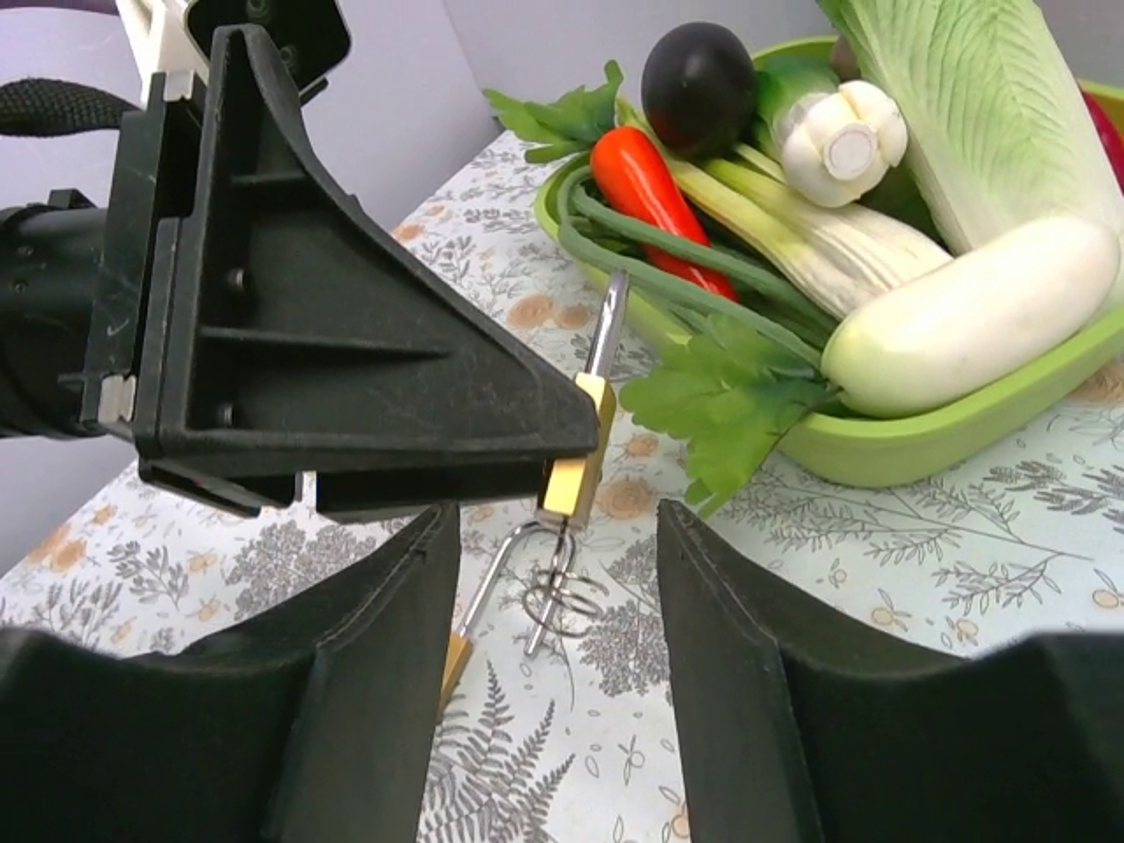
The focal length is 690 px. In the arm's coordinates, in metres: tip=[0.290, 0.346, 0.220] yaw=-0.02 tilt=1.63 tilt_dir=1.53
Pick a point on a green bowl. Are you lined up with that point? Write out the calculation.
Green bowl: pixel (852, 452)
Going straight down, the gripper lands at: (556, 517)
Offset right in the image ≈ 0.090 m
Offset up in the image ≈ 0.115 m
Image right, in the arm's axes = (cos(yaw), sin(yaw)) = (cos(-0.02), sin(-0.02)) = (1.000, -0.020)
Image up, in the arm's axes = (-sin(yaw), cos(yaw)) = (0.020, 1.000)
Move = offset right × image right + offset up × image up = 0.090 × (1.000, -0.020) + 0.115 × (0.020, 1.000) = (0.092, 0.113) m
Target = tip + move = (0.290, 0.346) + (0.092, 0.113) = (0.382, 0.459) m
Length of the move = √(0.092² + 0.113²) = 0.146 m
Lined up (within 0.02 m)? 0.146 ≥ 0.02, so no
